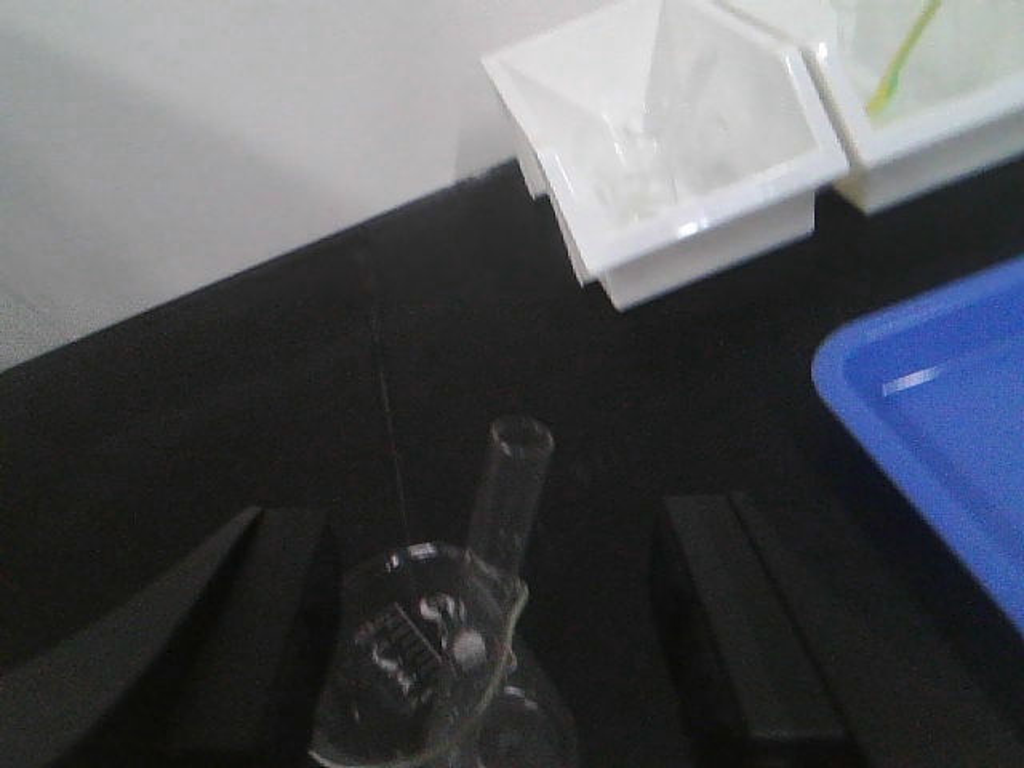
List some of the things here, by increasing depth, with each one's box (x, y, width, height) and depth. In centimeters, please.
blue plastic tray: [813, 256, 211, 379]; 38.1 cm
white plastic bin: [720, 0, 304, 213]; 43.8 cm
white plastic bin: [485, 0, 363, 309]; 59.5 cm

